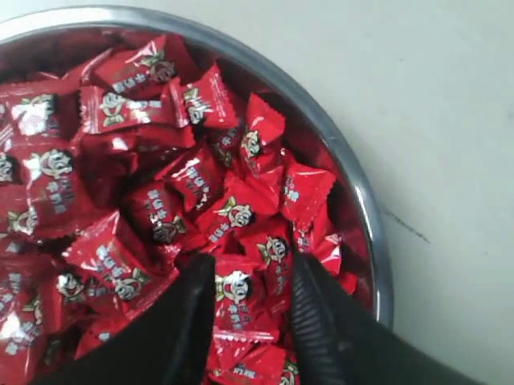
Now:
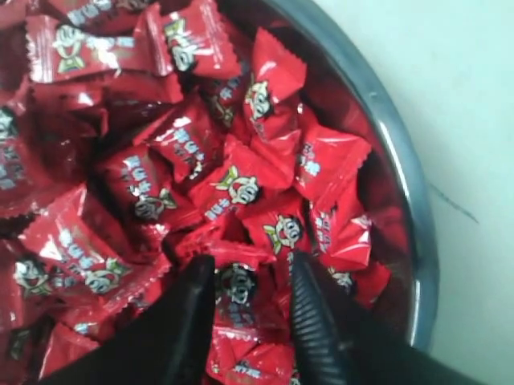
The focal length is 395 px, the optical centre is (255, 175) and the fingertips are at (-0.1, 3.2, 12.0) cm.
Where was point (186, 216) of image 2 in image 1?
[193, 239]
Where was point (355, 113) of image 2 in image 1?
[323, 153]
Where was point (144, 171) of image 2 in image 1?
[162, 201]
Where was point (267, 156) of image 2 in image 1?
[258, 187]
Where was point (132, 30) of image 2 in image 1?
[159, 95]
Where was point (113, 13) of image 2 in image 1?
[145, 84]
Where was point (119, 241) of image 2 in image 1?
[142, 256]
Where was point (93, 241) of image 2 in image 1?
[124, 253]
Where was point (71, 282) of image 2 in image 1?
[101, 293]
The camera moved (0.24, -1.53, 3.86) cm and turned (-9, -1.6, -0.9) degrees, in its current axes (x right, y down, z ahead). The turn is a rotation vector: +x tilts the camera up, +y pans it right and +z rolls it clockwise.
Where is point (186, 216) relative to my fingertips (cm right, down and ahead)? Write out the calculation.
In image 1: (193, 239)
Lens distortion: small
With the camera's turn undone = (193, 239) rotated by (9, 1.6, 0.9) degrees = (204, 175)
Shift in y = 175 - 216 = -41 px
Pixels from centre = 175 - 175 = 0 px
Depth = (focal length · move down - pixels from centre · move ahead) / shift = (395 · (-1.53) - 0 · 3.86) / (-41) = (-604.35 - 0) / (-41) = -604.35 / (-41) = 14.7 cm
Right of the camera = (x - centre x) · depth / focal length = (186 - 255) · 14.7 / 395 = -2.6 cm
Down from the camera = (y - centre y) · depth / focal length = (216 - 175) · 14.7 / 395 = 1.5 cm
Offset = (right, down, depth) - fingertips = (-2.6, 1.5, 14.7) - (-0.1, 3.2, 12.0) = (-2.5, -1.7, 2.7) cm
Between the fingers? no
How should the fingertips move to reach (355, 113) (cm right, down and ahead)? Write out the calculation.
In image 1: (323, 153)
Lens distortion: small
With the camera's turn undone = (323, 153) rotated by (9, 1.6, 0.9) degrees = (337, 91)
Shift in y = 91 - 113 = -22 px
Pixels from centre = 91 - 175 = -84 px
Depth = (focal length · move down - pixels from centre · move ahead) / shift = (395 · (-1.53) - (-84) · 3.86) / (-22) = (-604.35 - (-324.24)) / (-22) = -280.11 / (-22) = 12.7 cm
Right of the camera = (x - centre x) · depth / focal length = (355 - 255) · 12.7 / 395 = 3.2 cm
Down from the camera = (y - centre y) · depth / focal length = (113 - 175) · 12.7 / 395 = -2.0 cm
Offset = (right, down, depth) - fingertips = (3.2, -2.0, 12.7) - (-0.1, 3.2, 12.0) = (3.3, -5.2, 0.7) cm
Between the fingers? no
